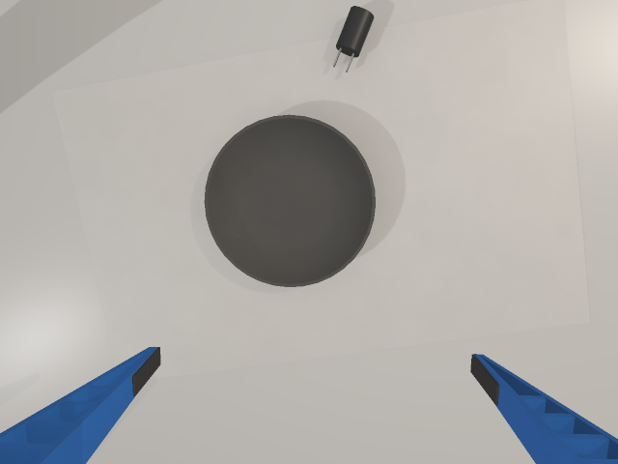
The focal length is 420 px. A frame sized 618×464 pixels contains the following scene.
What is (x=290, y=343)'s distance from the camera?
43.6cm

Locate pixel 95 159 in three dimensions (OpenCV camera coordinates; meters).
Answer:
(-0.218, -0.074, 0.423)

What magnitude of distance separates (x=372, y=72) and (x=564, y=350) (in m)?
0.337

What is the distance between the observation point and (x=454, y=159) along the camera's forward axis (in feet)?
1.316

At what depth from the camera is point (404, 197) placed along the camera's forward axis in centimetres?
40.9

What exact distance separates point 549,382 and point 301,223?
30.1 cm

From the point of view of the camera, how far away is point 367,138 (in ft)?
1.324

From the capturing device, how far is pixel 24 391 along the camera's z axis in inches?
18.24

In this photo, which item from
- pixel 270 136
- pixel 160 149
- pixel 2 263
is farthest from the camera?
pixel 2 263

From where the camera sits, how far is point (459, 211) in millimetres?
407

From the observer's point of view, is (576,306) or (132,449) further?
(132,449)

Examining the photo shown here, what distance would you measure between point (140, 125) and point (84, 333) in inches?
9.09

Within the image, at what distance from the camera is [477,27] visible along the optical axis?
1.261 feet

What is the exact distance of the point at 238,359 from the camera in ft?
1.449

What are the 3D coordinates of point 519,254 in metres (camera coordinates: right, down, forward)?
(0.207, 0.022, 0.409)

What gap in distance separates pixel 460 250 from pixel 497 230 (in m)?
0.041
